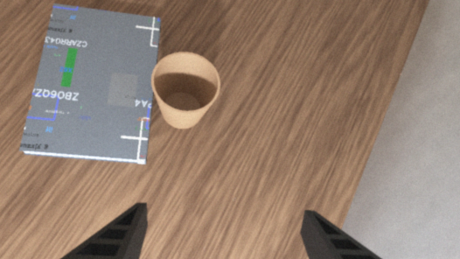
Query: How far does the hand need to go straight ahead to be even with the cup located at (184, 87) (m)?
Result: 0.349
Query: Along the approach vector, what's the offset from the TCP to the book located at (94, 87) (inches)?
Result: 12.8
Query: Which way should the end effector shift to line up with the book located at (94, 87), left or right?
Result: left
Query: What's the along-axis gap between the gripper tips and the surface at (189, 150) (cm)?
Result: 30.2
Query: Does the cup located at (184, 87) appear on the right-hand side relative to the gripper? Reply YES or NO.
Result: NO
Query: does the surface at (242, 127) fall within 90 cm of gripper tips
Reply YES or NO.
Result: YES
